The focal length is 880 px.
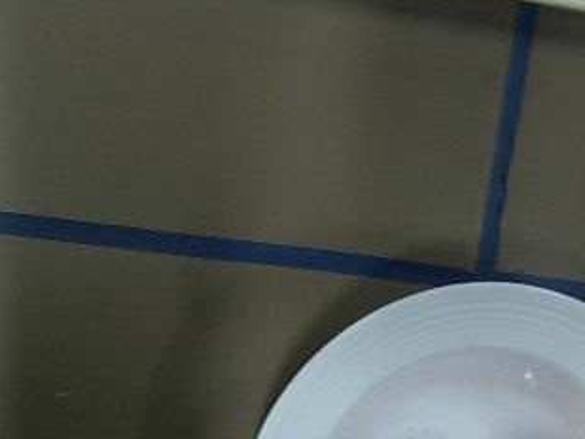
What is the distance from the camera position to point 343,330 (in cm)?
44.0

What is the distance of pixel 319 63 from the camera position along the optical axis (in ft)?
1.404

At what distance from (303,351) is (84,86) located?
0.167 meters

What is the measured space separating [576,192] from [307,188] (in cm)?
13.6

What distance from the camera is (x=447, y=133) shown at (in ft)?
1.457

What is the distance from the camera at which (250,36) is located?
42.0 cm

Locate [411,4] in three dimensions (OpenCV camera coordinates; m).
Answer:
(0.055, -0.101, 0.435)

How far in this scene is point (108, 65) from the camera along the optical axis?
0.406m

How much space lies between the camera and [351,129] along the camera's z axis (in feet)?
1.423

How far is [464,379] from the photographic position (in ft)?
1.439

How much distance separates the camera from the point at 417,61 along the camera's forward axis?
0.438 m

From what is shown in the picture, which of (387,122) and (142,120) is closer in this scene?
(142,120)

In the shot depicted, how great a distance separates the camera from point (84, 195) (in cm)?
40.6

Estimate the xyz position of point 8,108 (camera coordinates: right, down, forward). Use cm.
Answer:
(-13.0, -5.1, 39.6)

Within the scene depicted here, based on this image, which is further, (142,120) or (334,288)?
(334,288)

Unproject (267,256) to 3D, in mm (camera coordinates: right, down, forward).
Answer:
(-12, 18, 429)

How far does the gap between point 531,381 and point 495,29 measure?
0.174 meters

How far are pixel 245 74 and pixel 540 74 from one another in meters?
0.145

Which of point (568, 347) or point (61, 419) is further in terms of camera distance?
point (568, 347)

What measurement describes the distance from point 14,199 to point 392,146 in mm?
184

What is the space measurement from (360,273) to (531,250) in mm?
88
